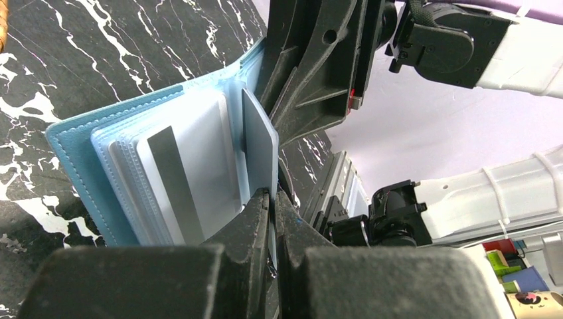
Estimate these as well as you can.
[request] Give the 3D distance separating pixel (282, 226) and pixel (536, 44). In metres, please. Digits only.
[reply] 0.274
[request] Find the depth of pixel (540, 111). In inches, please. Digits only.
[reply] 21.1
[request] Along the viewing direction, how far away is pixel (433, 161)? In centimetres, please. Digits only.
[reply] 63.8
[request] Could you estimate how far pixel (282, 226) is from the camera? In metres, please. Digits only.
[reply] 0.094
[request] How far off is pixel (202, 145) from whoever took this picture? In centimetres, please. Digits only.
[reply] 14.8
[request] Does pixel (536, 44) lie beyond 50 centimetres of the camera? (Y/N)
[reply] N
